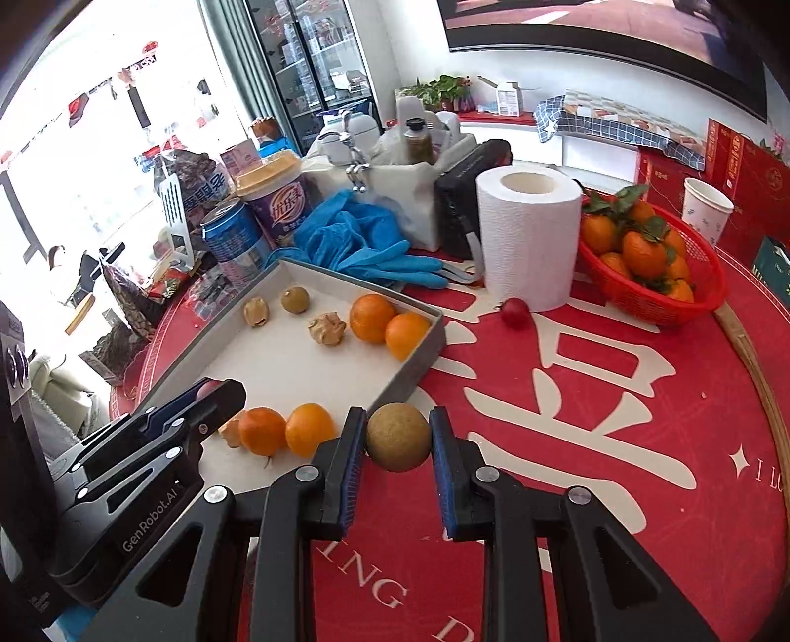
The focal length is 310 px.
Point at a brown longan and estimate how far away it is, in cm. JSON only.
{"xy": [398, 437], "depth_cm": 10.1}
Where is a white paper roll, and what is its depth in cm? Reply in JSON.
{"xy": [529, 242], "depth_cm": 18.5}
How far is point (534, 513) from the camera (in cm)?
6.5
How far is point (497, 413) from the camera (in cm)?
18.6
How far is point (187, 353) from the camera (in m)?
0.251
